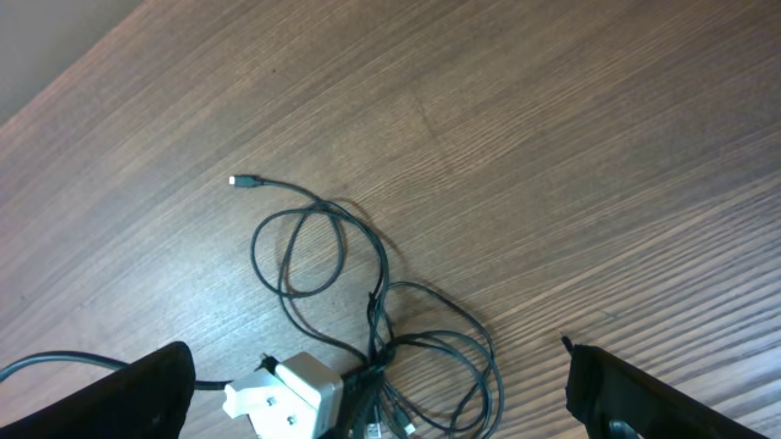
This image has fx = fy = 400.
I need to center on the small connector at (239, 181). Shift left or right? left
Forward gap along the gripper's pointing direction between gripper tips and the small connector at (239, 181) (metres)? No need to be exact. Leave out the unit. 0.32
